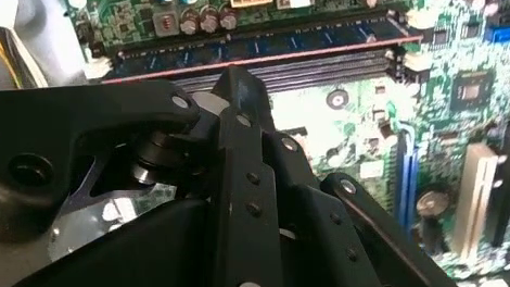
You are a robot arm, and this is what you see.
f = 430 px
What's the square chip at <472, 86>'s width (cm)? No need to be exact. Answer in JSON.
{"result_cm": 2}
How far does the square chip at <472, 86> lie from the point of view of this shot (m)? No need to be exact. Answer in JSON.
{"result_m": 0.23}
